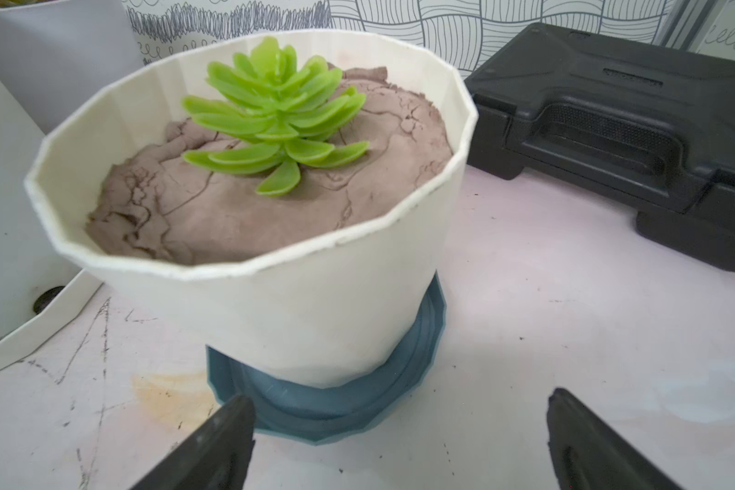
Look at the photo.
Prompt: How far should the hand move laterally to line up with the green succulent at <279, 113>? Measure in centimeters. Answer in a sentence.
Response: To be in line with the green succulent at <279, 113>, the fingertips should slide 4 cm to the left.

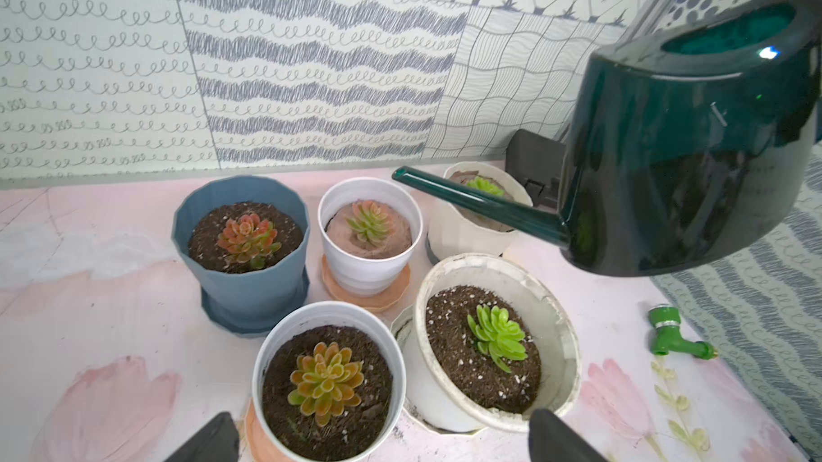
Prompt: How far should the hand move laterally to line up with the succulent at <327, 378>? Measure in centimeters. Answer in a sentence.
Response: To be in line with the succulent at <327, 378>, the fingertips should slide 5 cm to the left.

